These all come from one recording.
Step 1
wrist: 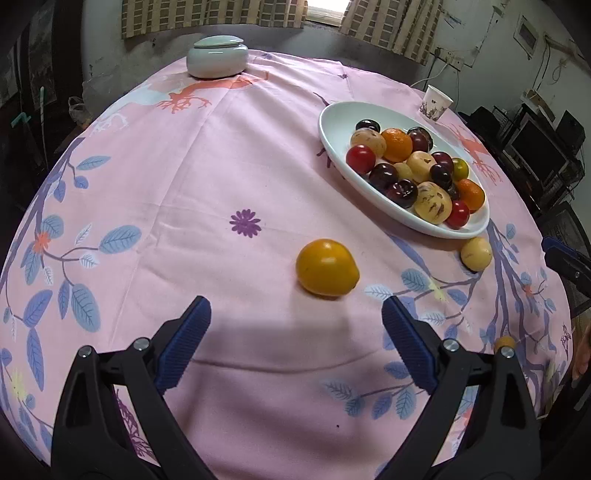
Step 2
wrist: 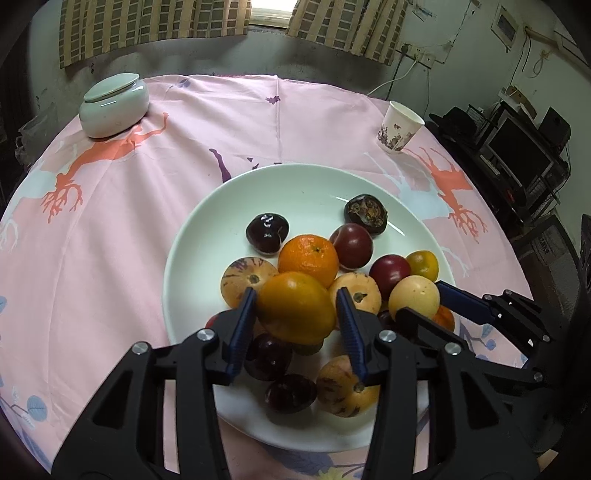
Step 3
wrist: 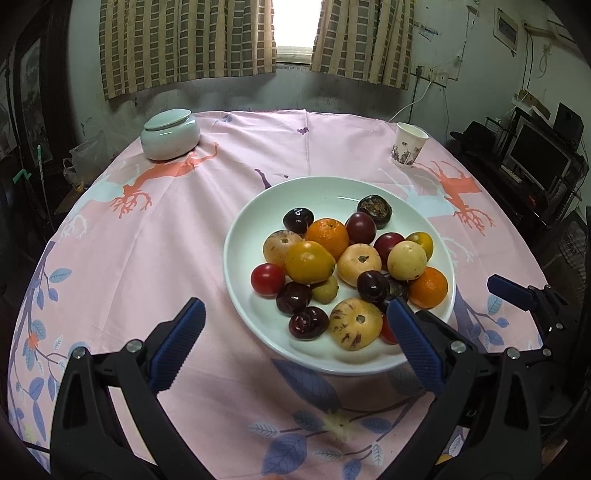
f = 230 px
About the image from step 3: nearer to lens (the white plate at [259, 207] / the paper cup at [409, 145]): the white plate
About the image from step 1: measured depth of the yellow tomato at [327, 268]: 0.14m
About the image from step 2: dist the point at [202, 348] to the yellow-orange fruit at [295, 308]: 0.04m
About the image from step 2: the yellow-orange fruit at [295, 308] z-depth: 0.10m
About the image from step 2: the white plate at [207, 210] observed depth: 0.18m
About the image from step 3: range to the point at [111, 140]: 0.94m
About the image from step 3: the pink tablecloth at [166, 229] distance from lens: 0.27m
